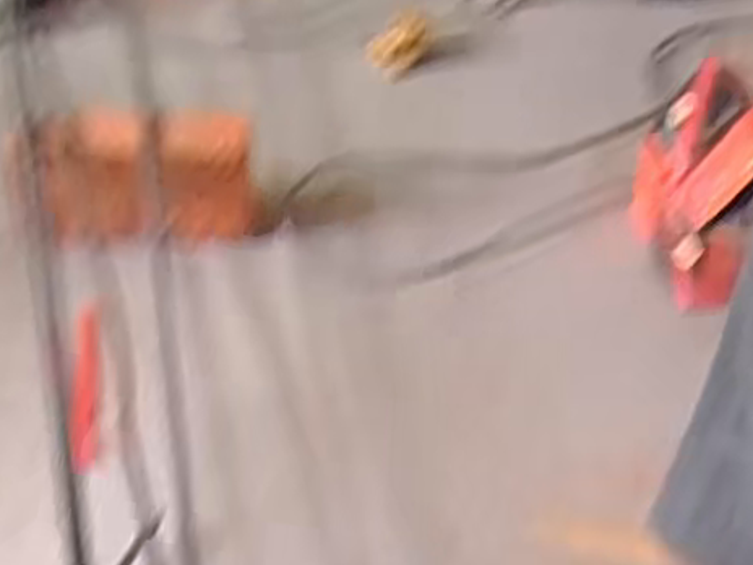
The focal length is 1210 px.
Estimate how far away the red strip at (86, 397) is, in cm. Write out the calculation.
Endpoints: (86, 306), (86, 468)
Actual size ≈ 11.2 cm
Apparent size = 468 - 306 = 162 px
Distance from the camera = focal length * actual size / apparent size = 1210 * 11.2 / 162 = 83.7 cm
